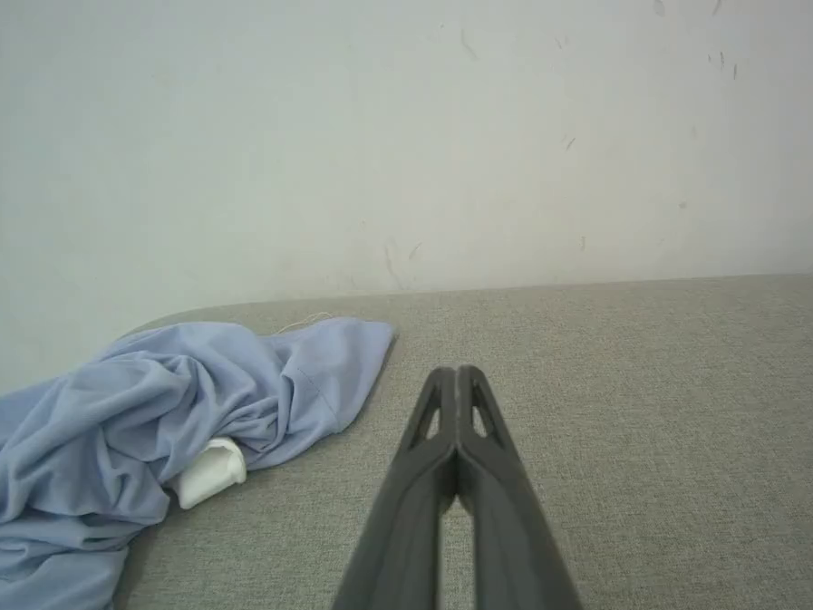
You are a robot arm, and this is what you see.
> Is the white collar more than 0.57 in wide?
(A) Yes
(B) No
A
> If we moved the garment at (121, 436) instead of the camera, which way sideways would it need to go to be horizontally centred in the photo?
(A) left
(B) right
B
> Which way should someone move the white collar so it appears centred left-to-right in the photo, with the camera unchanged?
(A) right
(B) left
A
